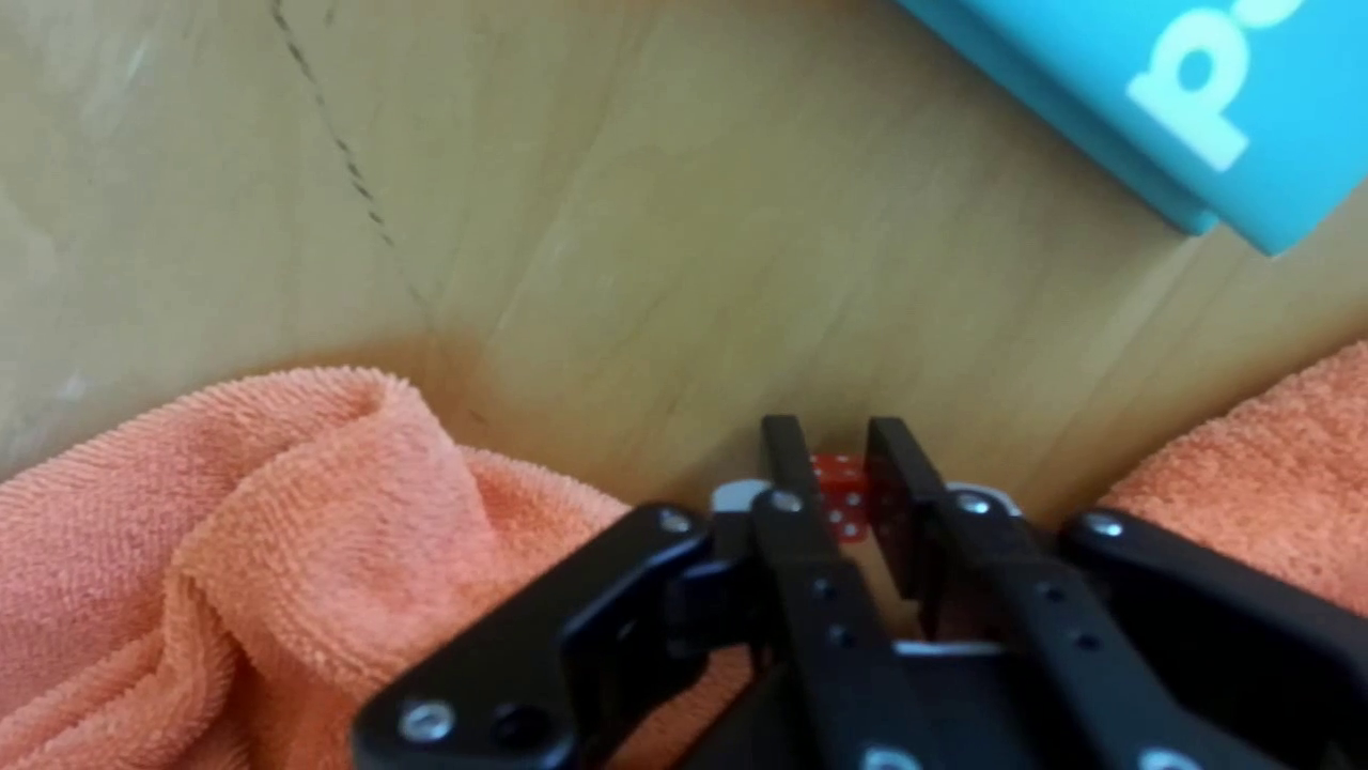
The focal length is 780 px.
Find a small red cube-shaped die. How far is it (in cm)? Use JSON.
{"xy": [838, 468], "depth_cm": 16.9}
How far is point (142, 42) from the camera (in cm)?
14.2
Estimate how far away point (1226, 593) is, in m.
0.10
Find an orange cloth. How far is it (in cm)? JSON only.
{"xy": [268, 541], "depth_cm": 13.4}
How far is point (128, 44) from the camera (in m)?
0.14
